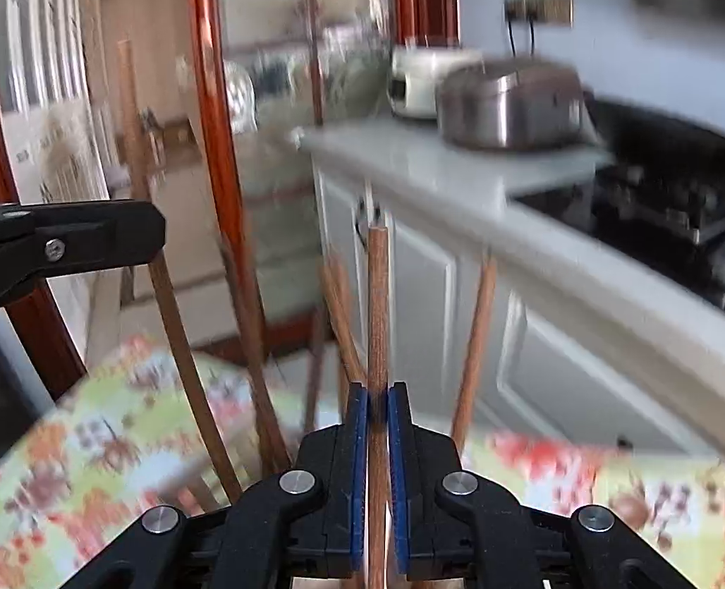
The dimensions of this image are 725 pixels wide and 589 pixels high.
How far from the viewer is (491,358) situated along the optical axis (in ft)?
2.329

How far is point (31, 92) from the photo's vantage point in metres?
1.355

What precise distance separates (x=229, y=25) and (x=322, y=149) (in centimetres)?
52.8

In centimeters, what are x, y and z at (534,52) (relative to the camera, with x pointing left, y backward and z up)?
(-48.3, -102.6, 68.5)

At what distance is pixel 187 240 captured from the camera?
2.672m

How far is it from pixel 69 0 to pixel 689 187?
3526mm

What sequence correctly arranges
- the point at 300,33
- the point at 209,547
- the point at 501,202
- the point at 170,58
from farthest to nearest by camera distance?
the point at 170,58 > the point at 300,33 > the point at 501,202 > the point at 209,547

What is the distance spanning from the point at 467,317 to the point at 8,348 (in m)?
1.367

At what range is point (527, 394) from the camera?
0.645 meters

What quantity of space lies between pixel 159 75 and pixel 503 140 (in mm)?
5396

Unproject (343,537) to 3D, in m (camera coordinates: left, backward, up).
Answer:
(0.004, -0.069, -0.043)

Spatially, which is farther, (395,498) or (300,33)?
(300,33)

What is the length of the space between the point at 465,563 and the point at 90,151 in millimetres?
3457

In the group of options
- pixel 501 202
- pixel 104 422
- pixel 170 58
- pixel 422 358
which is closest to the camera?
pixel 104 422

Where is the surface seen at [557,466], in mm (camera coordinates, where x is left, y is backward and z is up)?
(-173, -339, -154)

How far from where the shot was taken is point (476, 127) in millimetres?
855

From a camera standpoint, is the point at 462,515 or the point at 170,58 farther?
the point at 170,58

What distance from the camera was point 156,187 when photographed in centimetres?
389.5

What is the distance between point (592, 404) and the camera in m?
0.513

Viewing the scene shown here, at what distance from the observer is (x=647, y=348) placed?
1.307ft

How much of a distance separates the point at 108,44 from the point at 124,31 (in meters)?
0.254

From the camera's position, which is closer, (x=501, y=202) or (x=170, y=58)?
(x=501, y=202)

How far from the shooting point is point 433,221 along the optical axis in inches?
29.76
